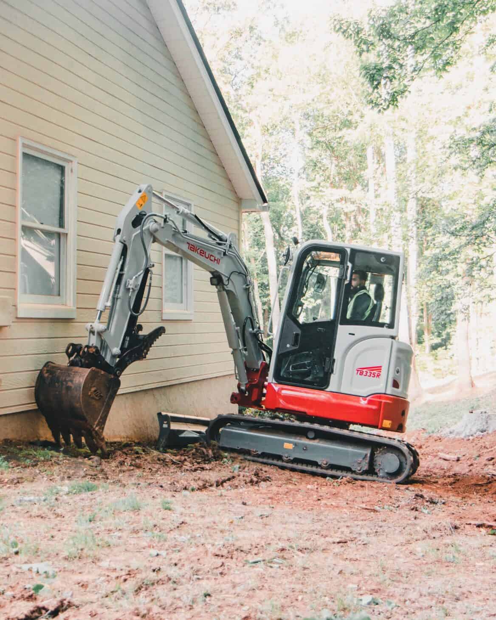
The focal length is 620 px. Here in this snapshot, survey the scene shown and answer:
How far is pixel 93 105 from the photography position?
8789 mm

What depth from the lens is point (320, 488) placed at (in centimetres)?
761

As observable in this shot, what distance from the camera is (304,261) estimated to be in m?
8.61

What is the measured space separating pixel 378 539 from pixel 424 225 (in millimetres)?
16950

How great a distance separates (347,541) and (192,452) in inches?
164

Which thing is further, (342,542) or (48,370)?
(48,370)

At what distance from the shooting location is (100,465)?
6805 mm

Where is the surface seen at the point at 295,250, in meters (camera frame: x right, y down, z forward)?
(0.68, -0.84, 8.84)

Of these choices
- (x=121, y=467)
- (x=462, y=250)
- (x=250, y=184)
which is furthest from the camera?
(x=462, y=250)

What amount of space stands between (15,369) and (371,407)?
445 cm

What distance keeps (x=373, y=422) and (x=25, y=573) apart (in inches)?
218

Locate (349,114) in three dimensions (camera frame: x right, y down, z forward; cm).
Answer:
(565, -1083, 3466)

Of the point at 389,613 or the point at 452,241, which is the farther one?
the point at 452,241

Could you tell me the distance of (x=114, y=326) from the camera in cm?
745

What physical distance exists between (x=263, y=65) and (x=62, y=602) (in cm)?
3345

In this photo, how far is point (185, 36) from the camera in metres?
10.6

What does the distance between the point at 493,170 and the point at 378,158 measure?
58.3 ft

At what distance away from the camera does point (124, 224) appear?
24.5ft

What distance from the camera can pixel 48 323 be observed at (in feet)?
25.2

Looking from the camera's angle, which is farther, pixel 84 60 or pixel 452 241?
pixel 452 241

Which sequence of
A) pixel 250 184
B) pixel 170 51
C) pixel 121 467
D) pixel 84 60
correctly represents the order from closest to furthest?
pixel 121 467 → pixel 84 60 → pixel 170 51 → pixel 250 184

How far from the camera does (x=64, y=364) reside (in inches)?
313

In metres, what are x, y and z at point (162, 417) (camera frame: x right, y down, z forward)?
(-1.18, 1.49, 8.64)
